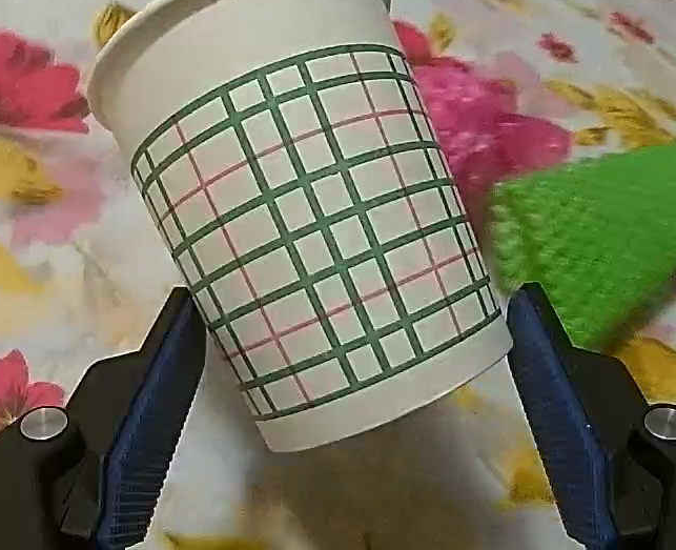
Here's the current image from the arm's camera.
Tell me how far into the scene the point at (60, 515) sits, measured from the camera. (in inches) 2.7
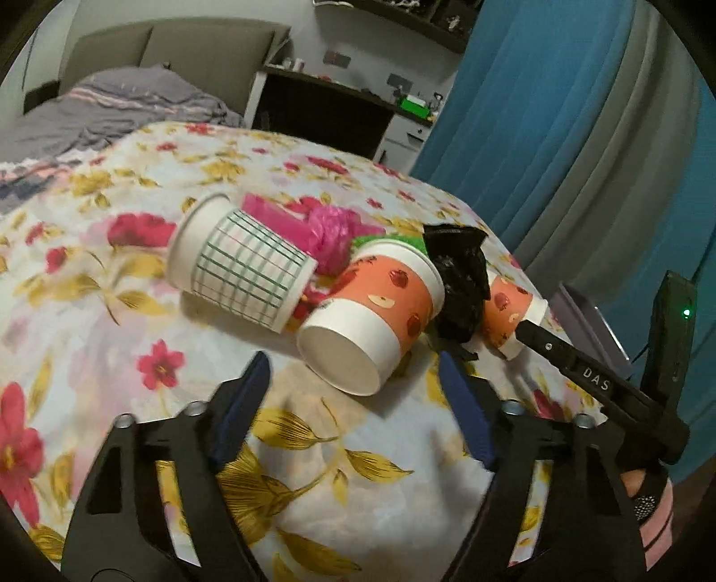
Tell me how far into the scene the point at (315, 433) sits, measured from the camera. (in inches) 5.1
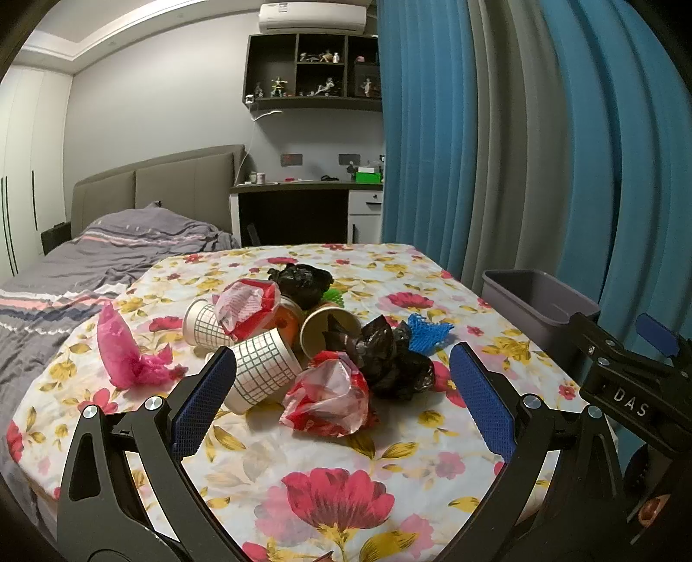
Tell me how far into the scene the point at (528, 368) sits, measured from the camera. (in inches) 11.1
